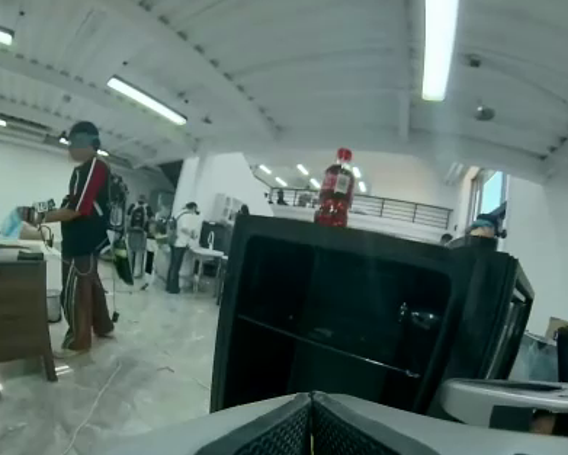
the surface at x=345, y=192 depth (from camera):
37 cm
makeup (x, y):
no makeup in view
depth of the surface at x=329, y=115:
284 cm
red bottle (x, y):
x=336, y=189
